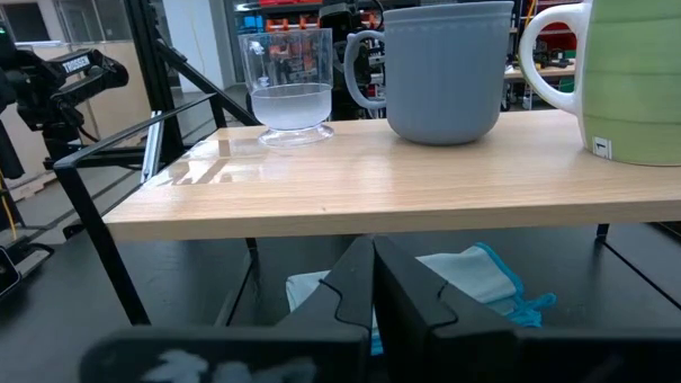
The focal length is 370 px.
the spot at (x=354, y=263) distance from viewpoint ... 8.5 centimeters
the spot at (x=64, y=149) depth from viewpoint ... 75.6 centimeters
camera proximity the spot at (x=446, y=118) vs the spot at (x=180, y=39) ... the spot at (x=446, y=118)
